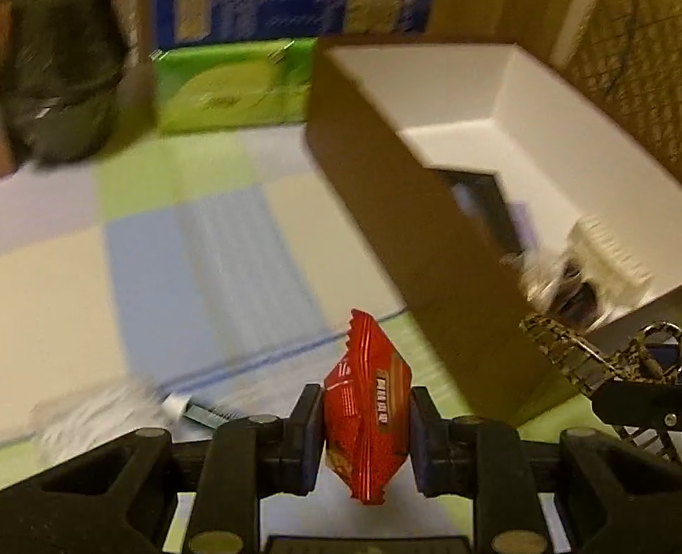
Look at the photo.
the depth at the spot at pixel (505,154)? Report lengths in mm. Maybe 546 millimeters.
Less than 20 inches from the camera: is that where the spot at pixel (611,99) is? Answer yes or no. no
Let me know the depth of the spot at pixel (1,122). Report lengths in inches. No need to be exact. Roughly 15 inches.
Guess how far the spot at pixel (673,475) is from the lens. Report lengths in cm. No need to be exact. Roughly 7 centimeters.
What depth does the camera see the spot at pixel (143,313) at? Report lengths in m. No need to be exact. 0.35 meters, roughly.
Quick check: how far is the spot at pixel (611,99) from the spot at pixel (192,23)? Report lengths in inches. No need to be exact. About 29 inches.
